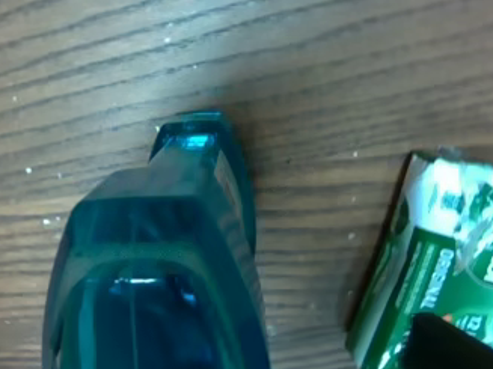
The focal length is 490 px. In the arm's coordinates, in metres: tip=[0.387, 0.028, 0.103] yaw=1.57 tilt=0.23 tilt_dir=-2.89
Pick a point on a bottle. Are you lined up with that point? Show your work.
Bottle: at (154, 336)
Going straight down, the gripper lands at: (205, 189)
Gap right in the picture ≈ -0.004 m
Gap up in the picture ≈ 0.012 m, after correcting for the viewing angle (in raw pixels, the point is below the landing spot)
Picture right, in the arm's axes = (cos(yaw), sin(yaw)) = (cos(1.57), sin(1.57)) = (0.001, 1.000)
Picture up, in the arm's axes = (-sin(yaw), cos(yaw)) = (-1.000, 0.001)
Move = gap right · picture right + gap up · picture up = -0.004 · (0.001, 1.000) + 0.012 · (-1.000, 0.001) = (-0.012, -0.004) m
Target = tip + move = (0.387, 0.028) + (-0.012, -0.004) = (0.375, 0.024) m
Distance to move = √((-0.012)² + (-0.004)²) = 0.013 m
Lined up (within 0.02 m)? 0.013 < 0.02, so yes
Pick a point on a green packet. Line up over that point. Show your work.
Green packet: at (483, 222)
Going straight down, the gripper lands at: (205, 189)
Gap right in the picture ≈ 0.097 m
Gap up in the picture ≈ -0.002 m
Picture right, in the arm's axes = (cos(yaw), sin(yaw)) = (cos(1.57), sin(1.57)) = (0.001, 1.000)
Picture up, in the arm's axes = (-sin(yaw), cos(yaw)) = (-1.000, 0.001)
Move = gap right · picture right + gap up · picture up = 0.097 · (0.001, 1.000) + (-0.002) · (-1.000, 0.001) = (0.002, 0.097) m
Target = tip + move = (0.387, 0.028) + (0.002, 0.097) = (0.389, 0.125) m
Distance to move = √(0.002² + 0.097²) = 0.097 m
Lined up already (within 0.02 m)? 0.097 ≥ 0.02, so no
